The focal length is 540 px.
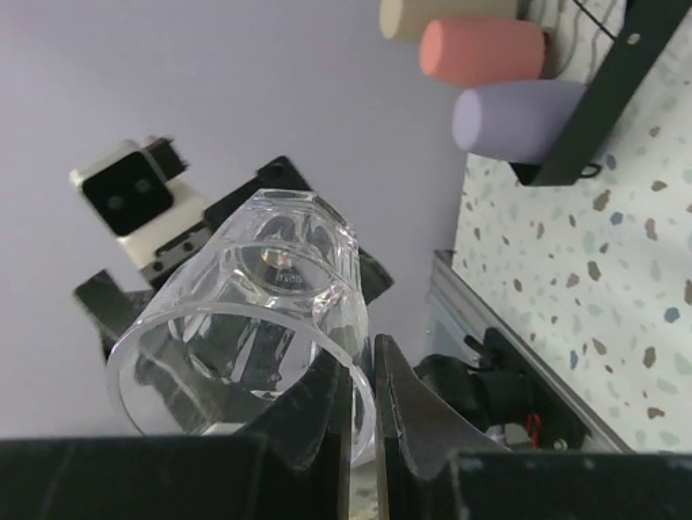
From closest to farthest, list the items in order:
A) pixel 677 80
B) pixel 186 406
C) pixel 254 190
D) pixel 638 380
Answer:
pixel 186 406 → pixel 254 190 → pixel 677 80 → pixel 638 380

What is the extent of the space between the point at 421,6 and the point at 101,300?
1.427 feet

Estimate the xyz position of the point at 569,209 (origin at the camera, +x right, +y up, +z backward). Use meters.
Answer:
(0.228, 0.051, -0.535)

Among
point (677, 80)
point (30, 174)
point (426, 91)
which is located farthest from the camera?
point (426, 91)

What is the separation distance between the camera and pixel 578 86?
0.464 meters

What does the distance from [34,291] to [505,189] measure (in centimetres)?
63.0

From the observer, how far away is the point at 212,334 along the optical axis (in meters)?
0.141

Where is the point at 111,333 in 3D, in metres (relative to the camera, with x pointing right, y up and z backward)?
(-0.117, -0.037, -0.270)

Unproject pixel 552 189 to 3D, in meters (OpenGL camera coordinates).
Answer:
(0.220, 0.075, -0.559)

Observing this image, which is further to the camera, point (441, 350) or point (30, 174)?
point (441, 350)

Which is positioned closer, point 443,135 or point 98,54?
point 98,54

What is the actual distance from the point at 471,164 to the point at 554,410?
0.343 metres

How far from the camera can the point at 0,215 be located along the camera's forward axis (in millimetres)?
675

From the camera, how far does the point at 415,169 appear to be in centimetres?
78.0

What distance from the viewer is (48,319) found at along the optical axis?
0.745 m

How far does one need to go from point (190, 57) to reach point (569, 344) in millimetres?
543

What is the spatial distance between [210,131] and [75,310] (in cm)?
31.4

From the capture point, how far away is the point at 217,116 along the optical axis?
0.686m

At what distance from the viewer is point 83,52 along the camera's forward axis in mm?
621

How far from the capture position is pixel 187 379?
5.35 inches

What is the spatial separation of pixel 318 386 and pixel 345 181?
67.7cm

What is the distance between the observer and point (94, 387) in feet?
2.646

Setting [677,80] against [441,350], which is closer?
[677,80]
